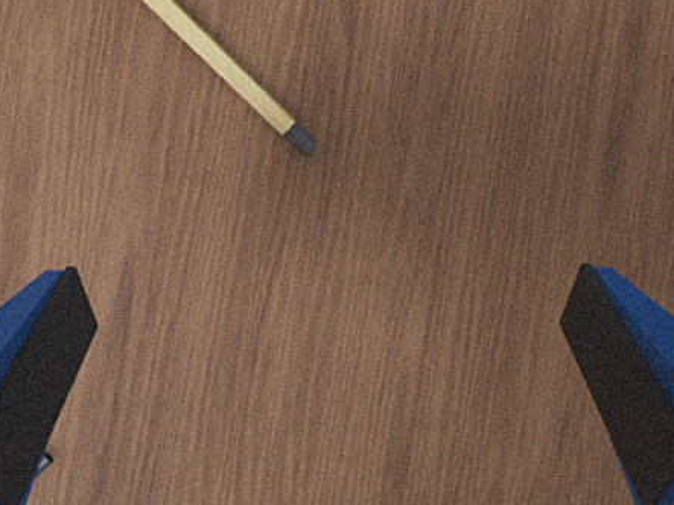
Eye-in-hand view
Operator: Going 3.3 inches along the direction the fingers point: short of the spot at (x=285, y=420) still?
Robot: no
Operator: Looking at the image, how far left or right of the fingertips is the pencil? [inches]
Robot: 1.7 left
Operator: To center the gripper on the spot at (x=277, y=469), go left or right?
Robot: left
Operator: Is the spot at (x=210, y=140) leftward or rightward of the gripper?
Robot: left
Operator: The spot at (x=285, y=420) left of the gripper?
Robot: yes
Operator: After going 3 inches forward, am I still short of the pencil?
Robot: yes
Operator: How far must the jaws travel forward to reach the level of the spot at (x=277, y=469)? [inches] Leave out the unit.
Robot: 1.7
